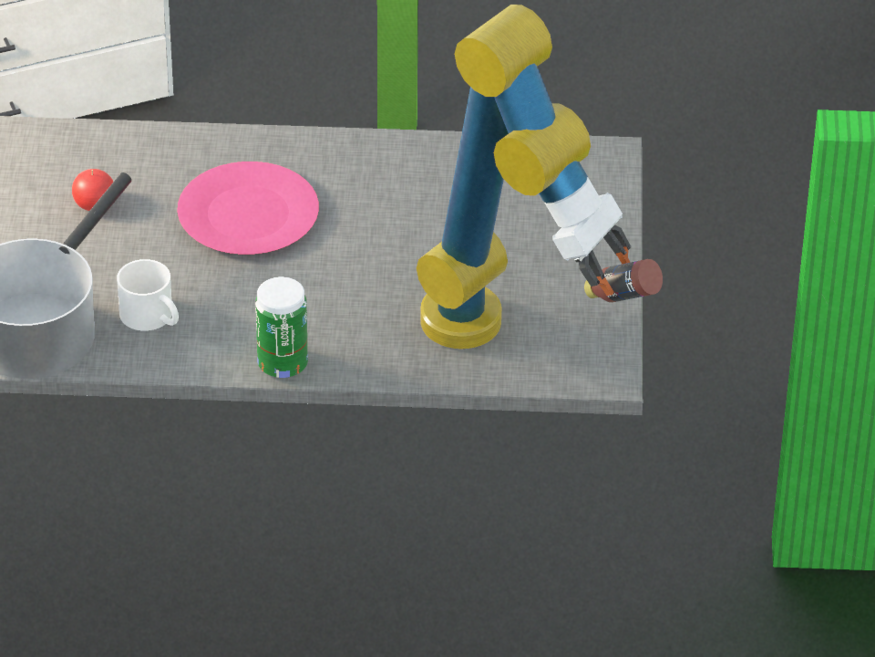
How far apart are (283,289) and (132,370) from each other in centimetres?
28.0

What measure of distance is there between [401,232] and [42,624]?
965 millimetres

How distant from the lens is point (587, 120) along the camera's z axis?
23.159ft

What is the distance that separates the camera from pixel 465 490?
6.300 metres

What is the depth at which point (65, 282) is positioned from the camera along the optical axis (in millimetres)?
5571

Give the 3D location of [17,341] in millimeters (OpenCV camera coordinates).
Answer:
(-643, 20, 5411)

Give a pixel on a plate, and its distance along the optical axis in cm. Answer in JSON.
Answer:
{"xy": [248, 207], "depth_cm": 576.0}

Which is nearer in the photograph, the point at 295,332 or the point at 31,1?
the point at 295,332

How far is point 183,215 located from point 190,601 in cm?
75.1

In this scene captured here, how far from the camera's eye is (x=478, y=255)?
5.419m

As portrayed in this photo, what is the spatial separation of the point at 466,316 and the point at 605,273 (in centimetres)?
35.0

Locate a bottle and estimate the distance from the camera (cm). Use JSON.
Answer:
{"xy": [629, 281], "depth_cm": 519.3}

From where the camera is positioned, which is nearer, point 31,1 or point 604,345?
point 604,345

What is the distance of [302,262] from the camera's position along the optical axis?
5.670m

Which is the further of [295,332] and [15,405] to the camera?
[15,405]

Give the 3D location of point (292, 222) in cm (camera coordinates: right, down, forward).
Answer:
(-23.6, -17.2, 572.9)

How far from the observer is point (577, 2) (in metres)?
7.341

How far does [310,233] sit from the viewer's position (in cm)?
572.2

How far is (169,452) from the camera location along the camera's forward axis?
636.4cm
